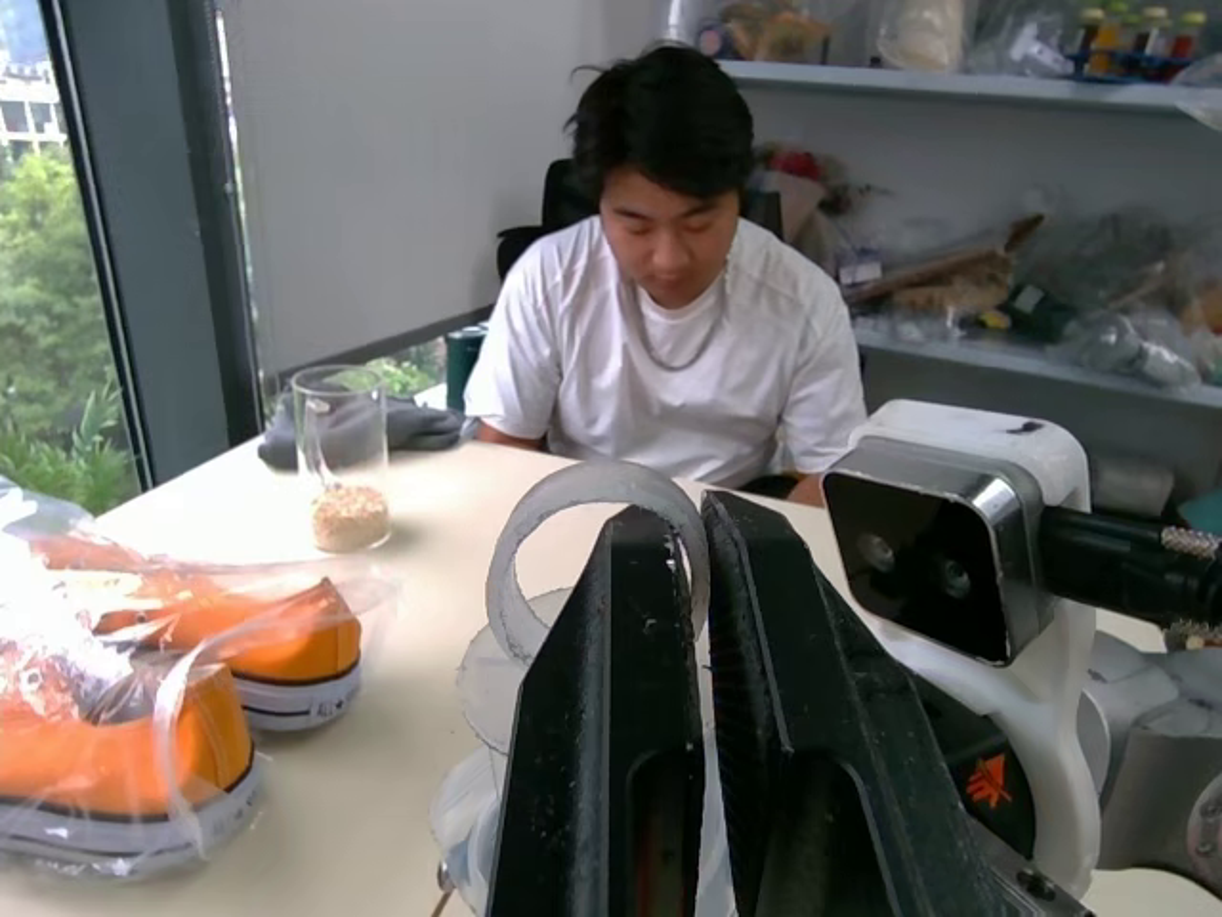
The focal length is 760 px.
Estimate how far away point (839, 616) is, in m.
0.076
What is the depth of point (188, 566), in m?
0.389
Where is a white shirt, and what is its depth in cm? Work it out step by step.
Position in the image: (566, 373)
Edges: (495, 309), (857, 376)
Size in pixels = sqrt((857 - 495)**2 + (376 - 309)**2) = 368 px
Actual size ~ 48.7 cm
Distance from the camera = focal length * actual size / size in pixels = 760 * 48.7 / 368 = 100.6 cm
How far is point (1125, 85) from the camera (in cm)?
118.9
